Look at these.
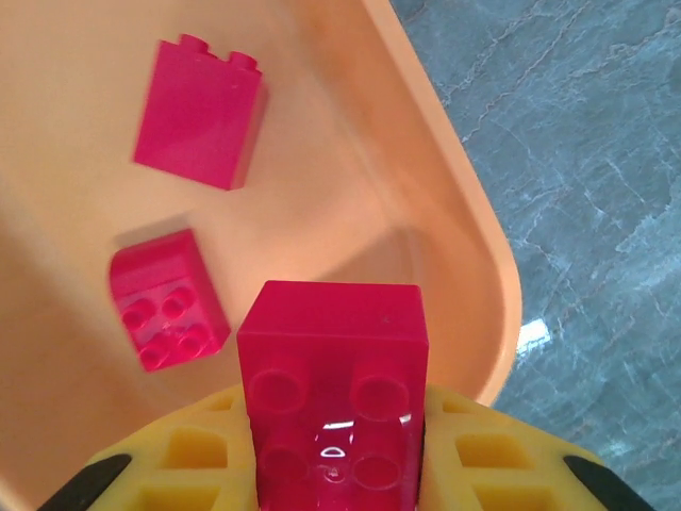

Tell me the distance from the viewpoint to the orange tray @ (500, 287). about 11.9 cm
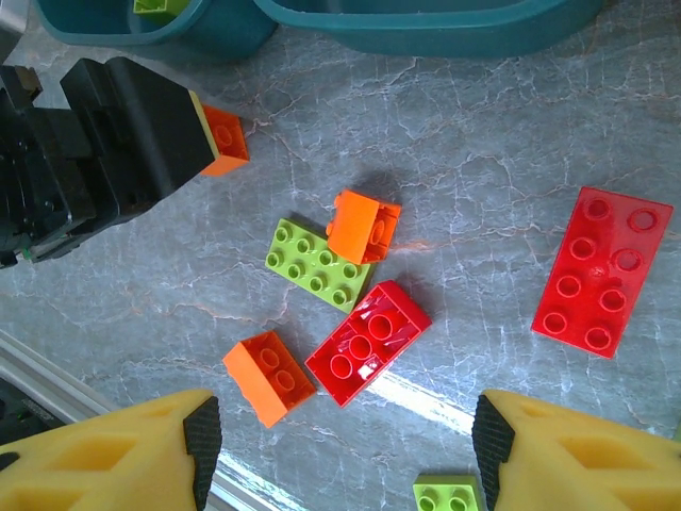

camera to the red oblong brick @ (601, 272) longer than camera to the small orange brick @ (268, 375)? no
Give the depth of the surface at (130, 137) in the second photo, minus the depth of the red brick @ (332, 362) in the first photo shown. 10.3 cm
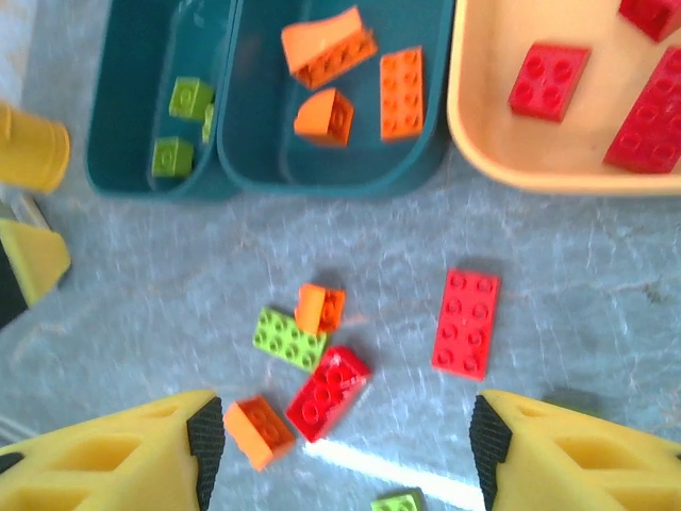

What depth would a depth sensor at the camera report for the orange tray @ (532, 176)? about 20.2 cm
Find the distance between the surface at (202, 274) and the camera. about 38.5 cm
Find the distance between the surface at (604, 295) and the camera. about 23.9 cm
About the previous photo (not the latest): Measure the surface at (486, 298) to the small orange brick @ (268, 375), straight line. about 12.5 cm
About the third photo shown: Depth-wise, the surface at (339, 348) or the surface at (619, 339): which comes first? the surface at (619, 339)
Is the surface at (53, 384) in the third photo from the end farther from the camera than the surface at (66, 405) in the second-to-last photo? no
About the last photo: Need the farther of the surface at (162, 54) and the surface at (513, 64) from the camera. the surface at (162, 54)
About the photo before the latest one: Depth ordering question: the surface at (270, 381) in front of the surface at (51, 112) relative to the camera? no
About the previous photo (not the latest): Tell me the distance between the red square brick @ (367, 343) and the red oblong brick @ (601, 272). about 11.0 cm
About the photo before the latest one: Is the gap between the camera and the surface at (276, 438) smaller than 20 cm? no
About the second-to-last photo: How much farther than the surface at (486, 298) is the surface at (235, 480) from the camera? about 8.3 cm
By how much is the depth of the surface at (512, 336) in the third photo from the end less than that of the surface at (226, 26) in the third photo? 28.5 cm
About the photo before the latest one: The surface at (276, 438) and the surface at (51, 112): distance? about 21.7 cm
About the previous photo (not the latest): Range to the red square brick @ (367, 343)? about 21.2 cm
